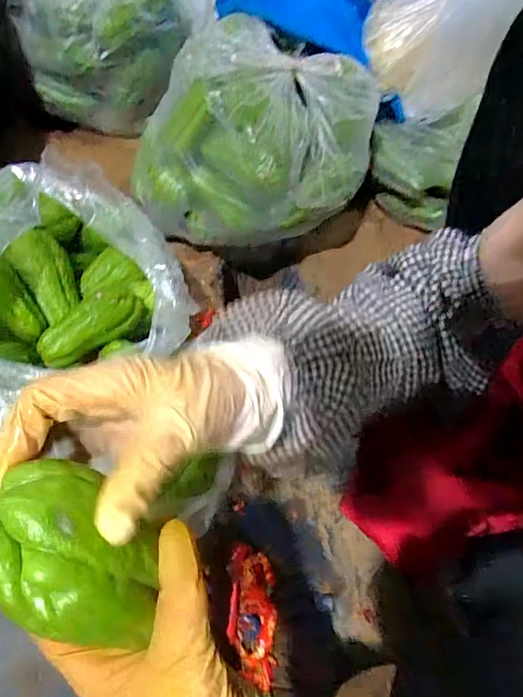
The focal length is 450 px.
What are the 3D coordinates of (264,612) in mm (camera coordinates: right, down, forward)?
(-8, 319, 542)

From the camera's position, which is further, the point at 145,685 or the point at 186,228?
the point at 186,228

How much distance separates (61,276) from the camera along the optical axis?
0.514m

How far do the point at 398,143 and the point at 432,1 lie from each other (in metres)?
0.171

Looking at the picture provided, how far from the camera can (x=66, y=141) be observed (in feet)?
2.695

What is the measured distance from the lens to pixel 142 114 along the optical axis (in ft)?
2.741

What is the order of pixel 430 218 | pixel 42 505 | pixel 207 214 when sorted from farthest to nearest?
pixel 430 218 → pixel 207 214 → pixel 42 505

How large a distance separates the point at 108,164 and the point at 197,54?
316mm

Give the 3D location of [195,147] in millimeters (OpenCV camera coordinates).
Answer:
(-100, -261, 596)

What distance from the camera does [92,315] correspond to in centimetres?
47.0

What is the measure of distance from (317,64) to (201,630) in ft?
2.219

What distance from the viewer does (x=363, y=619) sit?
1.504 feet

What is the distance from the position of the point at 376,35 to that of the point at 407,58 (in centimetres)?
5.4

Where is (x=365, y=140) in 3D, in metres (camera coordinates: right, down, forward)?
(0.117, -0.271, 0.657)

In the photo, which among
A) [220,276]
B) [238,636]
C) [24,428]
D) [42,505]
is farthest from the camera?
[220,276]

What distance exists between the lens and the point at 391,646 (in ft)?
1.469

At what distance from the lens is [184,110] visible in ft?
1.923

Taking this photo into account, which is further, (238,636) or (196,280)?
(196,280)

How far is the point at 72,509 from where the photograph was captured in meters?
0.162

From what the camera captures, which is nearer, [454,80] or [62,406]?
[62,406]

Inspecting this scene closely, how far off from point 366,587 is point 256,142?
51.1cm

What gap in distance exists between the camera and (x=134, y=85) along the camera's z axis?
0.775m

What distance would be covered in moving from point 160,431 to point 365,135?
0.589m
